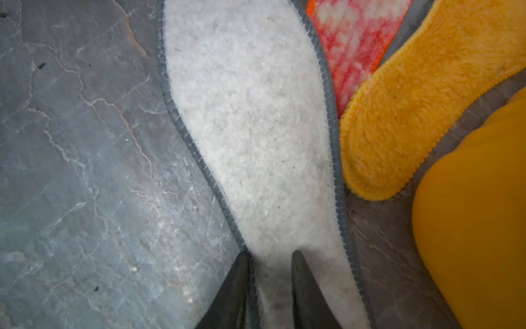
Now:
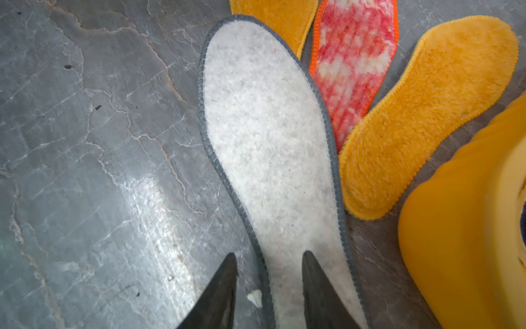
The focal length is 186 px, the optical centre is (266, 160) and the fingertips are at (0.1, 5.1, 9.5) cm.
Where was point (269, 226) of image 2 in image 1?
[251, 209]
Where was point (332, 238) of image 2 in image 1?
[327, 221]
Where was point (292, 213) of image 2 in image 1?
[278, 193]
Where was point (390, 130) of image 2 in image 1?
[407, 90]
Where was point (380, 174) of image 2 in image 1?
[391, 145]
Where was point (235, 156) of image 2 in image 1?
[206, 122]
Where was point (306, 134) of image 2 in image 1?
[298, 92]
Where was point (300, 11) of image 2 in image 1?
out of view
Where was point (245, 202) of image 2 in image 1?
[220, 179]
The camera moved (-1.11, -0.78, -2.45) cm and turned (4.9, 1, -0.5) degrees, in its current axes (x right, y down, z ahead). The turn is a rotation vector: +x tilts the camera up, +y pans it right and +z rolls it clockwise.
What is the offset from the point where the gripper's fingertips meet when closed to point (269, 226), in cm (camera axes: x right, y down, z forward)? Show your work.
Match in image 1: (251, 209)
Lens distortion: small
With the camera's turn undone = (251, 209) rotated by (-4.9, -1, 0.5) degrees = (247, 226)
Disparity in x = 247 - 269 = -22 px
Pixels from centre = 247 - 266 = -19 px
Depth = (focal length × move right - pixels from centre × move ahead) / disparity = (186 × (-1.11) - (-19) × (-2.45)) / (-22) = (-206.46 - 46.55) / (-22) = -253.01 / (-22) = 11.5 cm
Right of the camera ≈ 0.2 cm
Down from the camera ≈ 3.9 cm
From the fingertips = (right, down, depth) - fingertips = (0.2, 3.9, 11.5) - (0.1, 5.1, 9.5) = (0.1, -1.2, 2.0) cm
Between the fingers? no
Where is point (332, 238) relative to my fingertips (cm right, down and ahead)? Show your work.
Match in image 1: (327, 221)
Lens distortion: small
With the camera's turn undone = (327, 221) rotated by (-4.9, -1, 0.5) degrees = (325, 239)
Disparity in x = 325 - 332 = -7 px, too small to triangulate
Depth by eye ≈ 11.6 cm
Right of the camera ≈ 4.1 cm
Down from the camera ≈ 4.6 cm
From the fingertips = (right, down, depth) - fingertips = (4.1, 4.6, 11.6) - (0.1, 5.1, 9.5) = (4.0, -0.5, 2.1) cm
Between the fingers? no
